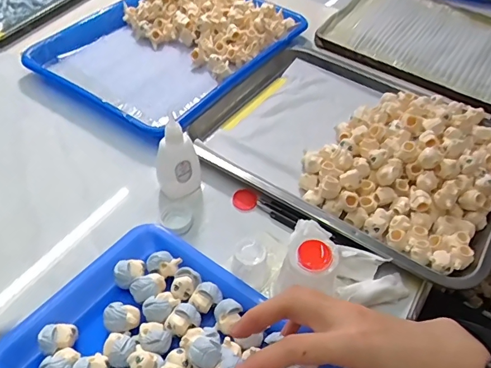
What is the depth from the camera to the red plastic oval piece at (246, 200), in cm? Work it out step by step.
Edge pixels: (232, 199), (258, 199)
Real span parallel to the image plane ≈ 2.8 cm
Span in the image = 258 - 232 = 26 px
Focal length ≈ 420 px
Depth = focal length · real span / span in the image = 420 · 2.8 / 26 = 45.2 cm
